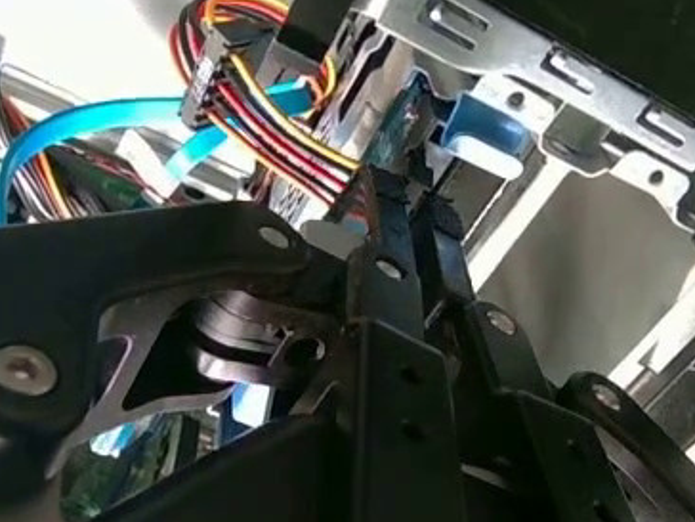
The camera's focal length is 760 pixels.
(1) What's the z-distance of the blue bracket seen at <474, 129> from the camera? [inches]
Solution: 5.9 in.
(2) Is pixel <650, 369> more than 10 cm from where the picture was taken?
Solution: yep
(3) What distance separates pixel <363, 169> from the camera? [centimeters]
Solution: 15.2 cm from the camera.
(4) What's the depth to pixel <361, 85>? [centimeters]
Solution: Its depth is about 19.1 cm.
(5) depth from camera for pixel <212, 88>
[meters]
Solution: Its depth is about 0.149 m.
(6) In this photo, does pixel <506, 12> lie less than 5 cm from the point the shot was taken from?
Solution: nope
